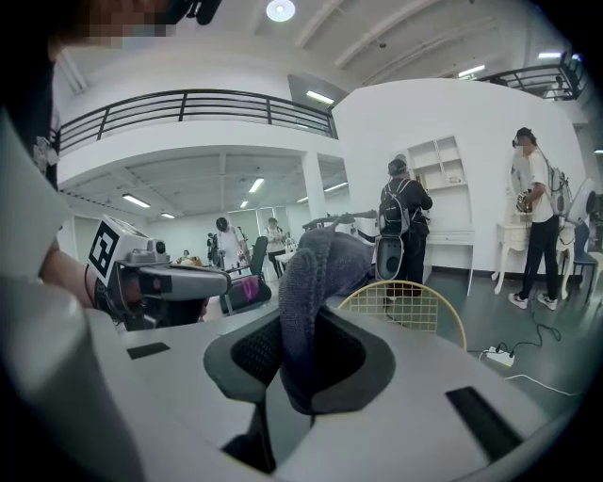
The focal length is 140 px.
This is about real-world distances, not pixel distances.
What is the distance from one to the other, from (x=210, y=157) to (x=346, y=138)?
9.275 feet

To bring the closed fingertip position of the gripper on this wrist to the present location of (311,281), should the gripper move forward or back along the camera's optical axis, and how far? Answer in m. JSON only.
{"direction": "back", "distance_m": 0.026}

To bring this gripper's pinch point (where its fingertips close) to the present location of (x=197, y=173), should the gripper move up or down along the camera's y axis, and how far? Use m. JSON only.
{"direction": "up", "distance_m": 1.529}

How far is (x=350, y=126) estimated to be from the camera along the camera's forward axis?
2.469 m

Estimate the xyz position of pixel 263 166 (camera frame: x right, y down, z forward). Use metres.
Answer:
(-0.986, -1.791, 3.316)

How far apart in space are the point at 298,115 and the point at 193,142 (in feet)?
7.312

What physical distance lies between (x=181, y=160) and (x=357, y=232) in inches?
134.65

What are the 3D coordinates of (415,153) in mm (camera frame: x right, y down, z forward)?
(1648, -1224, 1598)

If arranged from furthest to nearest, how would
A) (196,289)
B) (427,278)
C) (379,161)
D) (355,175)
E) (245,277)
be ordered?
(355,175), (379,161), (427,278), (245,277), (196,289)

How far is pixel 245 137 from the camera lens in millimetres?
1863

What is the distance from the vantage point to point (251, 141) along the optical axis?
1.913m

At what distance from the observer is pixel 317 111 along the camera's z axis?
108.36 inches

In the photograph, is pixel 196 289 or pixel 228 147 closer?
pixel 196 289

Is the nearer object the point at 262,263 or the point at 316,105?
the point at 262,263

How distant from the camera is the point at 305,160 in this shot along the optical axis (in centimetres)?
251.7

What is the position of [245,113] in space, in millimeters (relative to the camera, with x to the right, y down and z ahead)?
(-1036, -2250, 2009)

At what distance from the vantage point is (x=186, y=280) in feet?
0.365

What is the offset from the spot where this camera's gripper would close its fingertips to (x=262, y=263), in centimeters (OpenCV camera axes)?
(-38.9, 20.3, 126.1)

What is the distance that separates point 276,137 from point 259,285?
2.298 m

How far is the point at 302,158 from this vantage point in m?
2.573

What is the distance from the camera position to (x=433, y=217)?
5.286ft

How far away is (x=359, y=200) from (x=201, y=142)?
292.3 cm

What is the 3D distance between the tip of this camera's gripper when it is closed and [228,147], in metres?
2.486

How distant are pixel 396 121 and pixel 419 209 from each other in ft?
5.588

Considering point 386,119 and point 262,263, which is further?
point 386,119

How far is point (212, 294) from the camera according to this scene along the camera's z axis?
5.24 inches

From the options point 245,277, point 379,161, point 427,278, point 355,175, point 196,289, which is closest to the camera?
point 196,289
